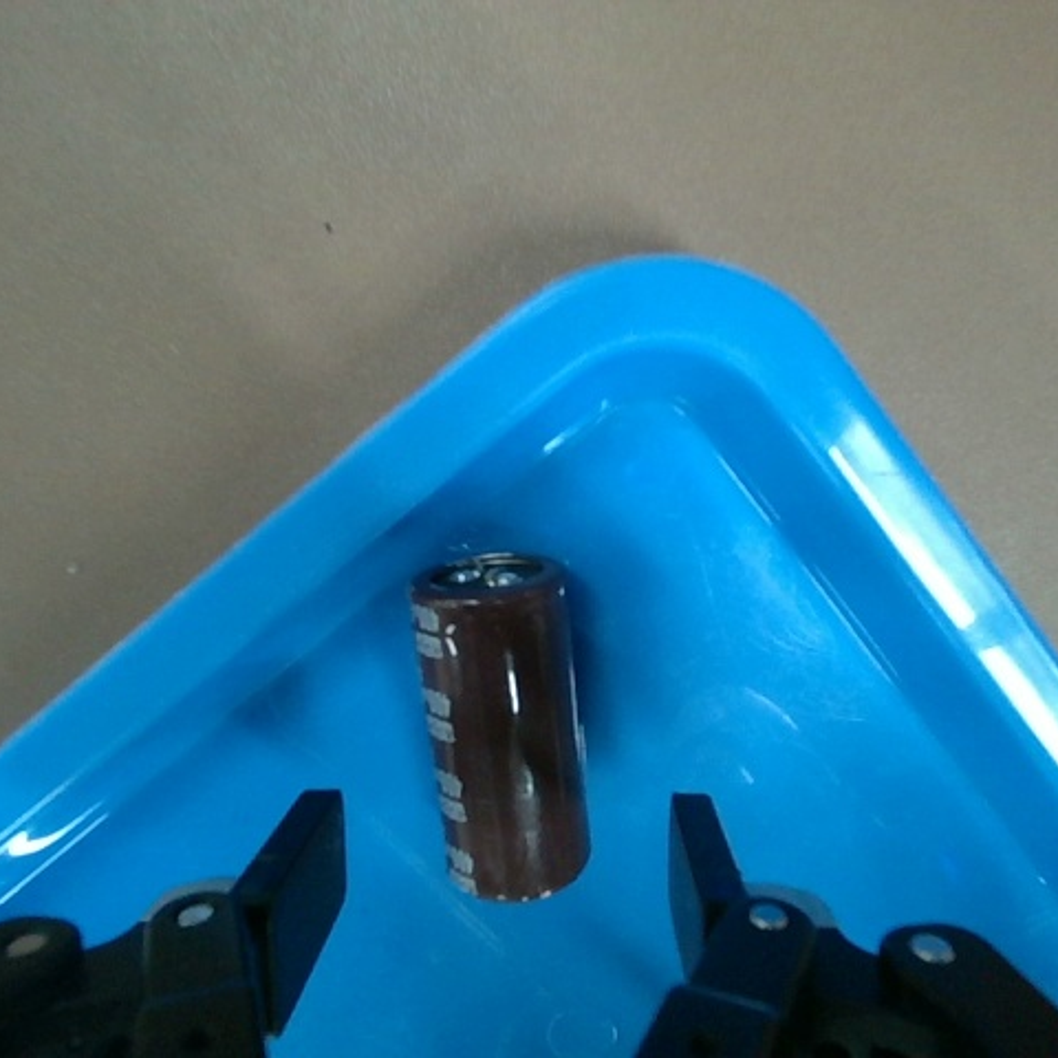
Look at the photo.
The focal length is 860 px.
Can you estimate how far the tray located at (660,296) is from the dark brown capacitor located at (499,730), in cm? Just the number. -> 7.9
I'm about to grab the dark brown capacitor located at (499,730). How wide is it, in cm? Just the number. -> 2.8
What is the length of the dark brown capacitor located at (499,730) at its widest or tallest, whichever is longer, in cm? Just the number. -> 6.5
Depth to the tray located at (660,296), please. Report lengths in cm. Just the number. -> 13.2
